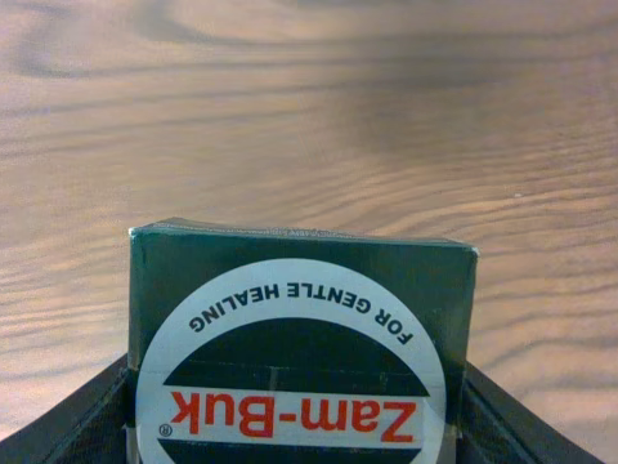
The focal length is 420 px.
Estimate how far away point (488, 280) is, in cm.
23.3
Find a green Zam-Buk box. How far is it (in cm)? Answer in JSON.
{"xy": [299, 326], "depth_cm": 7.3}
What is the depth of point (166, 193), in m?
0.264
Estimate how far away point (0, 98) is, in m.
0.285
